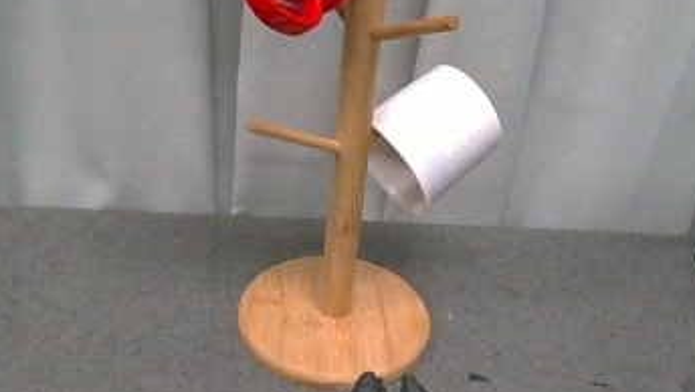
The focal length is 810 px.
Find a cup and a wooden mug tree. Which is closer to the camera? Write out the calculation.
Cup: pixel (439, 126), depth ≈ 47.0 cm
Wooden mug tree: pixel (328, 318), depth ≈ 54.1 cm
Depths: 47.0 < 54.1
Closer: cup
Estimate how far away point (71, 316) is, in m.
0.544
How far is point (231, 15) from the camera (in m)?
0.581
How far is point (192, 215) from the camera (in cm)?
65.8
